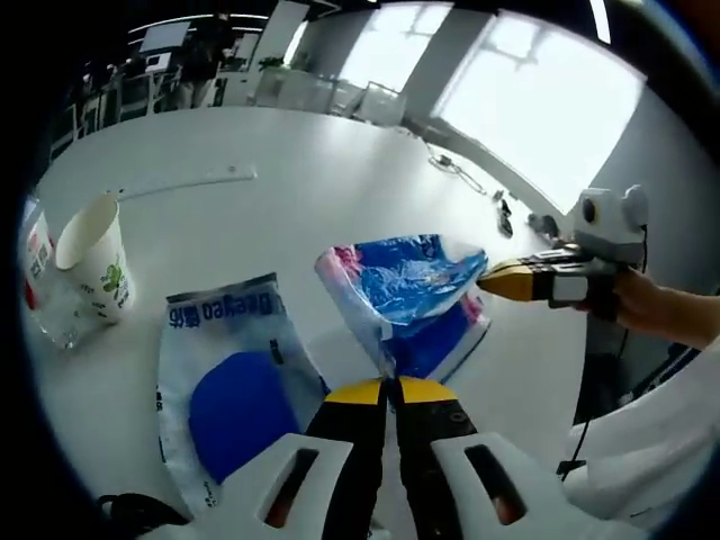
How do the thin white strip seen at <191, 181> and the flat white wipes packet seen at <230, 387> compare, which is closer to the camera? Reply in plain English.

From the camera's viewpoint, the closer of the thin white strip seen at <191, 181> and the flat white wipes packet seen at <230, 387> is the flat white wipes packet.

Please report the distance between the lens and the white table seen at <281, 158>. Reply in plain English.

Along the camera's viewing axis, the white table seen at <281, 158> is 14.8 inches out.

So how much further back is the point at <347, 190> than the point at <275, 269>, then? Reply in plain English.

The range offset of the point at <347, 190> beyond the point at <275, 269> is 6.6 inches.

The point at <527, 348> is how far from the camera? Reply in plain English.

The point at <527, 348> has a depth from the camera of 11.7 inches.

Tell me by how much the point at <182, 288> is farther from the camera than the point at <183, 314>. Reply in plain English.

Relative to the point at <183, 314>, the point at <182, 288> is further back by 0.9 inches.

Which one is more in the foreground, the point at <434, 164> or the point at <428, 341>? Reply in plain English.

The nearer to the camera, of the point at <434, 164> and the point at <428, 341>, is the point at <428, 341>.

